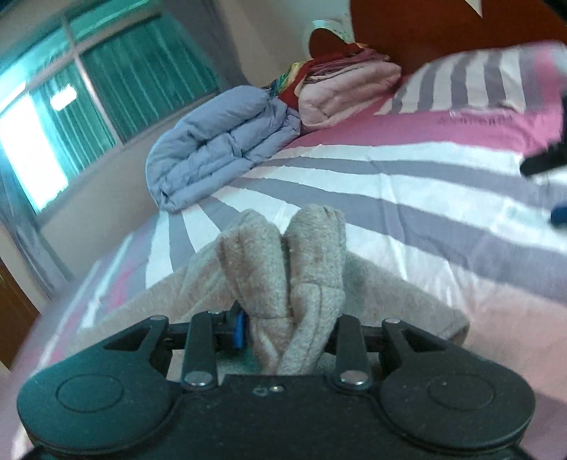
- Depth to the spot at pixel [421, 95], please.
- 0.525 metres.
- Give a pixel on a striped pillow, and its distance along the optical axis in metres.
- [478, 78], 0.378 metres
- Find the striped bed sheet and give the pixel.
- [407, 197]
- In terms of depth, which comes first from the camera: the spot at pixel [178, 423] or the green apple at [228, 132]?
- There isn't a green apple in this view.
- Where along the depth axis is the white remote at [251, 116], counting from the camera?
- This image doesn't seem to have a white remote in it.
